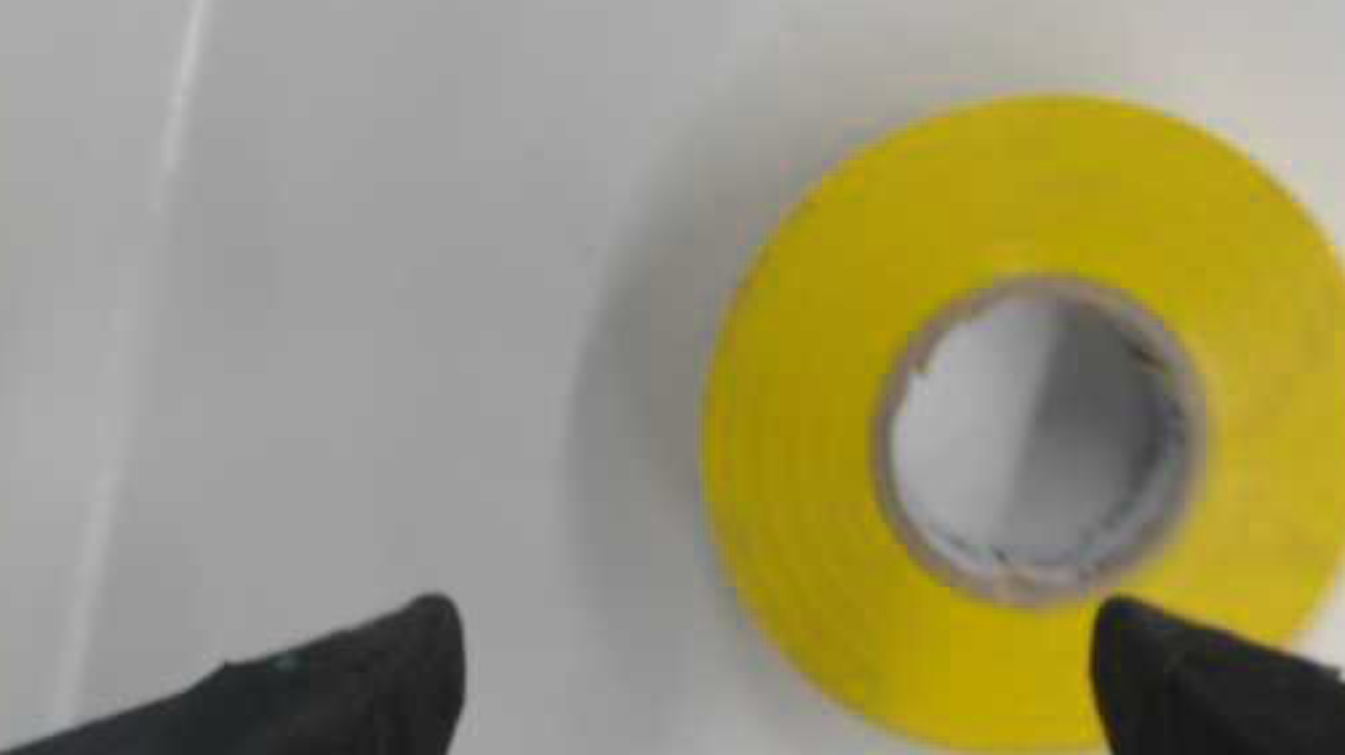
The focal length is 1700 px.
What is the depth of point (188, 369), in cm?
20.3
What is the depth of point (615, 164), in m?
0.196
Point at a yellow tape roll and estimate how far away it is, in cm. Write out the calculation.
Location: (1084, 193)
Endpoints: (737, 584), (1330, 250)
Span in the image = sqrt((1330 - 737)**2 + (584 - 250)**2) = 681 px
Real span ~ 7.1 cm
Distance from the camera = focal length * real span / span in the image = 1700 * 7.1 / 681 = 17.7 cm
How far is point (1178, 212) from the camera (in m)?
0.174
